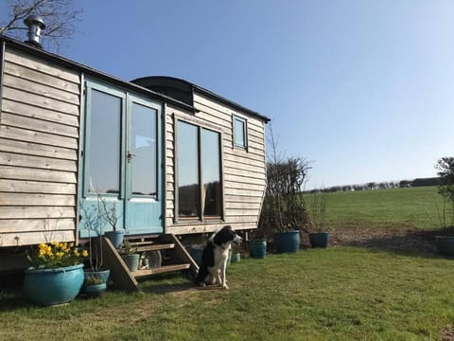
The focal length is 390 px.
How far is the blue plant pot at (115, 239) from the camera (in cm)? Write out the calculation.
Edges: (104, 235), (124, 235)
Physical span ~ 28.5 cm
Span in pixels = 124 - 104 = 20 px
Depth = focal length * physical span / span in pixels = 390 * 28.5 / 20 = 555.8 cm
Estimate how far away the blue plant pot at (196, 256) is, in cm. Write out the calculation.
Edges: (201, 245), (197, 265)
Physical span ~ 36.4 cm
Span in pixels = sqrt((201 - 197)**2 + (265 - 245)**2) = 20 px
Depth = focal length * physical span / span in pixels = 390 * 36.4 / 20 = 709.8 cm
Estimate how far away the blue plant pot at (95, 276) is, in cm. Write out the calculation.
Edges: (84, 277), (109, 276)
Physical span ~ 31.6 cm
Span in pixels = sqrt((109 - 84)**2 + (277 - 276)**2) = 25 px
Depth = focal length * physical span / span in pixels = 390 * 31.6 / 25 = 493.0 cm
